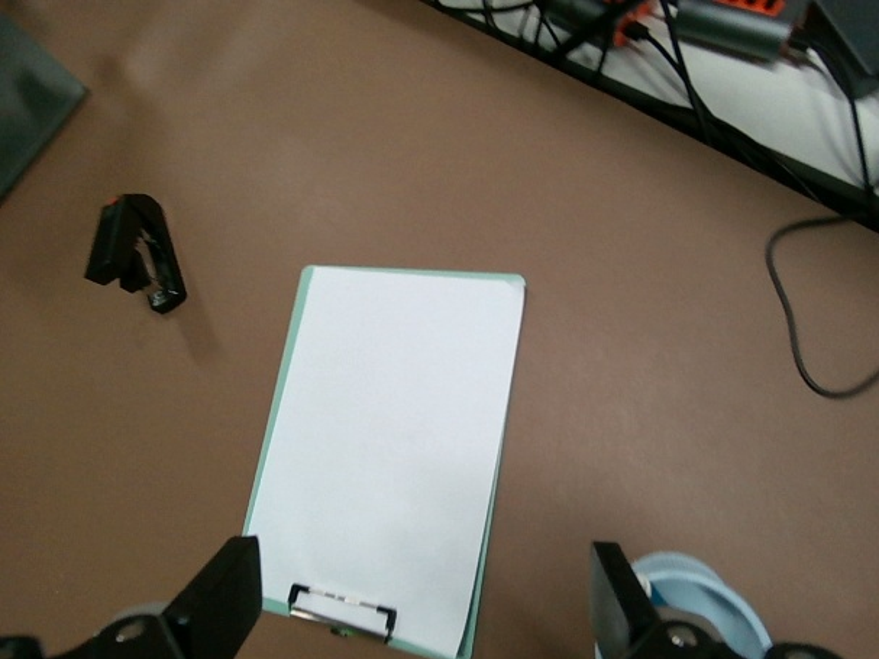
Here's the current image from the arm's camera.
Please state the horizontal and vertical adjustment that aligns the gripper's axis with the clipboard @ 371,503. left: 6.5 cm and down: 10.1 cm
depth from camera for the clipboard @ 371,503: about 46.2 cm
